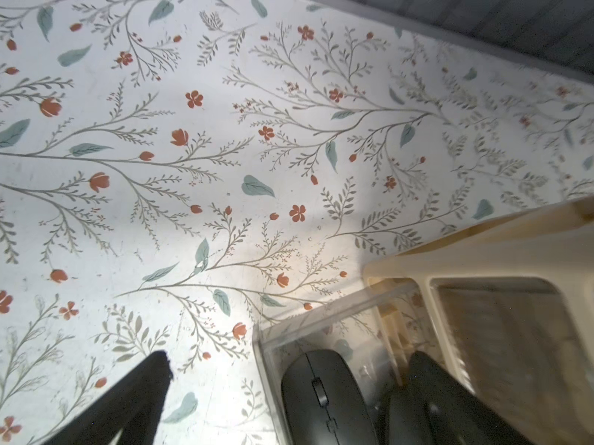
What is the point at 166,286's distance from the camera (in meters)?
0.199

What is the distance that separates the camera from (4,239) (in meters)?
0.178

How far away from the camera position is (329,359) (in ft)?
0.620

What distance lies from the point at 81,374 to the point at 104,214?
11.2 cm

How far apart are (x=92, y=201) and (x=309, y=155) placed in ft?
0.630

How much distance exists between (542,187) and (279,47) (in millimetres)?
351

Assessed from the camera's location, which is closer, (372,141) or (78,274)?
(78,274)

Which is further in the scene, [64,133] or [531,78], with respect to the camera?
[531,78]

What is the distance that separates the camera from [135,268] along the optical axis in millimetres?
196

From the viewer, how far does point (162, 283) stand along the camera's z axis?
0.199 metres

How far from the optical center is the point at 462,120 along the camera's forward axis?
307 millimetres

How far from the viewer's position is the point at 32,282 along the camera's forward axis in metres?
0.178

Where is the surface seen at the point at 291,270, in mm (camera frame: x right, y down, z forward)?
(-5, 41, 226)

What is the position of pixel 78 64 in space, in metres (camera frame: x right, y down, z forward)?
(-0.193, -0.131, 0.213)

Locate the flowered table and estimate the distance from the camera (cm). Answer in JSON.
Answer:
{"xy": [124, 154], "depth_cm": 20.9}

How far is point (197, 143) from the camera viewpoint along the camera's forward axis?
0.226m

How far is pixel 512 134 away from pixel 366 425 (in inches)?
13.96

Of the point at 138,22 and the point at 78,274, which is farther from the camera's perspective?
the point at 138,22
